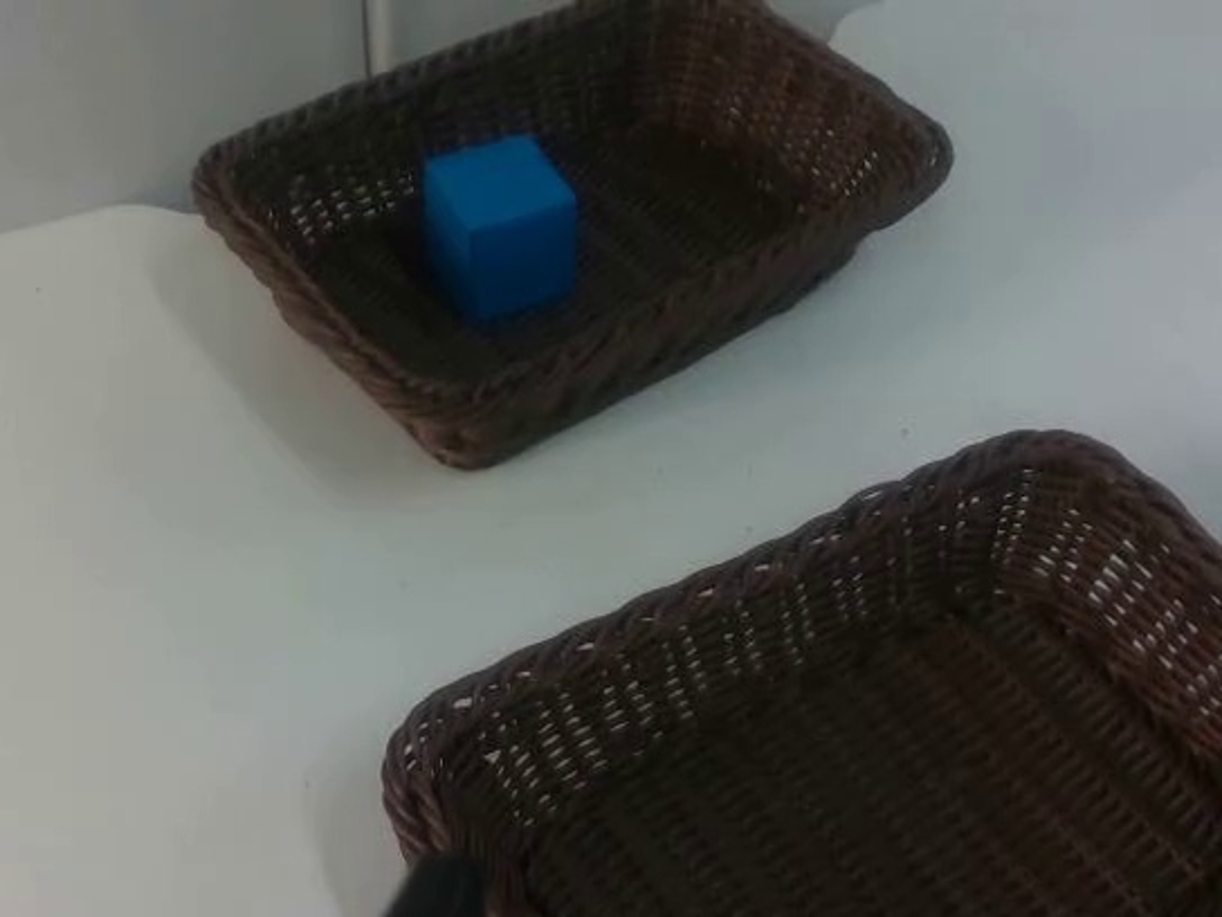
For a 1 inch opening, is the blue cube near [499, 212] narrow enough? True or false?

false

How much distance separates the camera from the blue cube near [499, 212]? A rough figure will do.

22 inches

